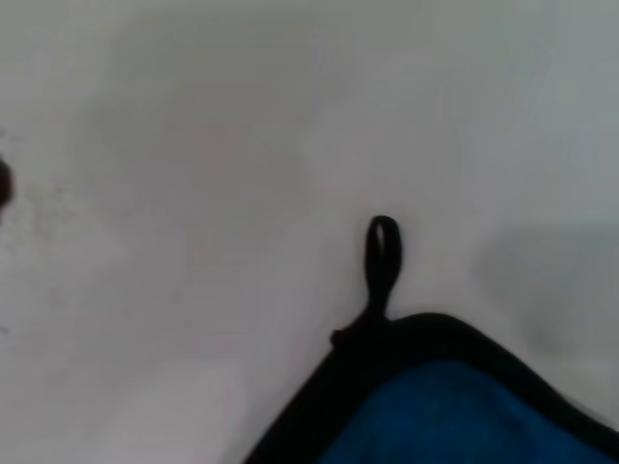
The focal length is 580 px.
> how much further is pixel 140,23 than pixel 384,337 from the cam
approx. 1.8 inches
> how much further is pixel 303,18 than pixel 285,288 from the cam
approx. 1.8 inches
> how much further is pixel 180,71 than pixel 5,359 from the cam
approx. 1.7 inches
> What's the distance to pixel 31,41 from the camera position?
approx. 11.3 inches
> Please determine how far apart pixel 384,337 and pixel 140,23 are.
approx. 7.6 inches
